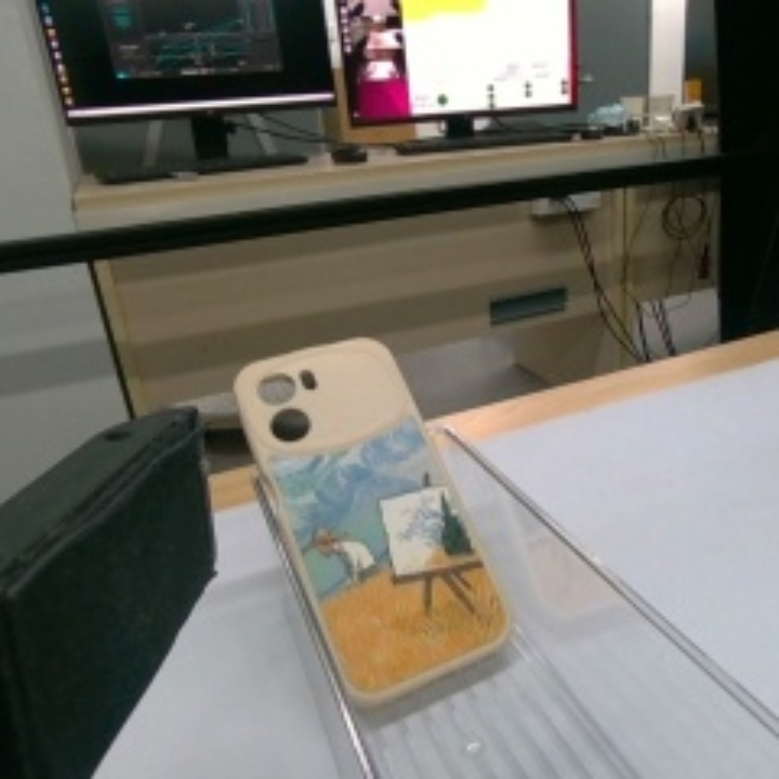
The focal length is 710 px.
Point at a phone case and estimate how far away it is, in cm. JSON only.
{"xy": [397, 582], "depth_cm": 30.1}
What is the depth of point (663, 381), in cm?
64.6
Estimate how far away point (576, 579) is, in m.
0.354
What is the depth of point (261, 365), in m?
0.346
